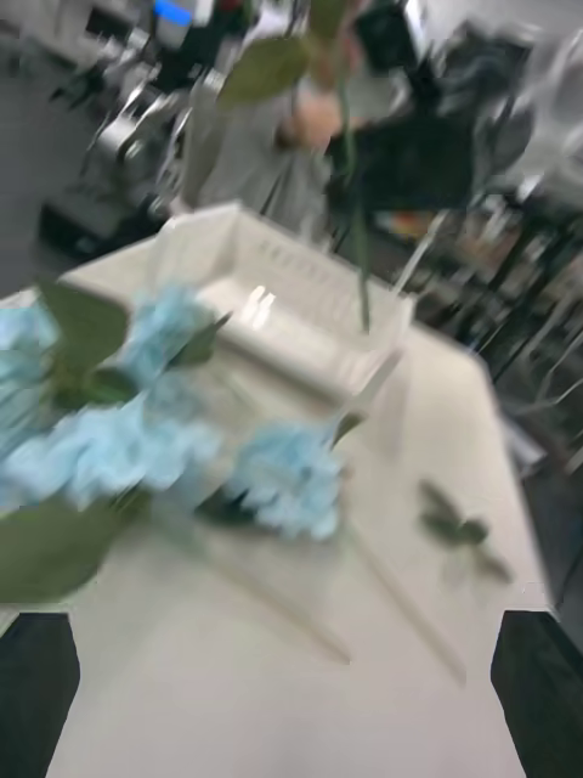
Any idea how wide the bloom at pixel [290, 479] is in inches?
Somewhere near 4.2 inches.
